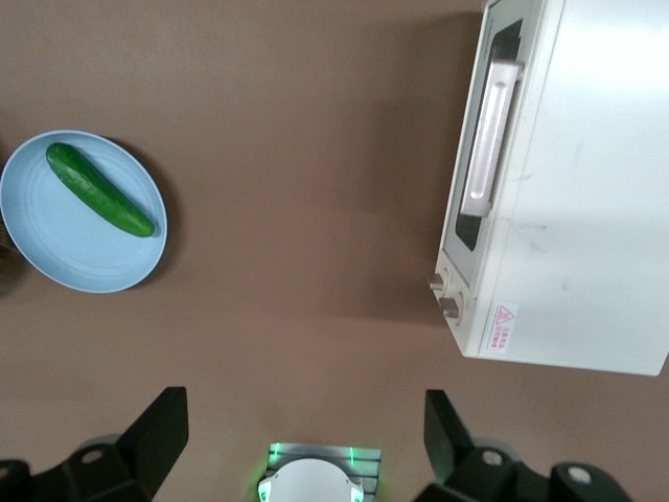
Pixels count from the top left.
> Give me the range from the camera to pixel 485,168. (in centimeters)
Somewhere near 36 centimeters.
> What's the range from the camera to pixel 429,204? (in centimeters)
56 centimeters from the camera.
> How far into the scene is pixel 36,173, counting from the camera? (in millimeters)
535 millimeters, roughly.
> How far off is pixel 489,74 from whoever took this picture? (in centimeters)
I'd estimate 34 centimeters.
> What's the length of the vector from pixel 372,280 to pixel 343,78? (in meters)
Looks like 0.28 meters.
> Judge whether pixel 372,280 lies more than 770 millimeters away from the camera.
no
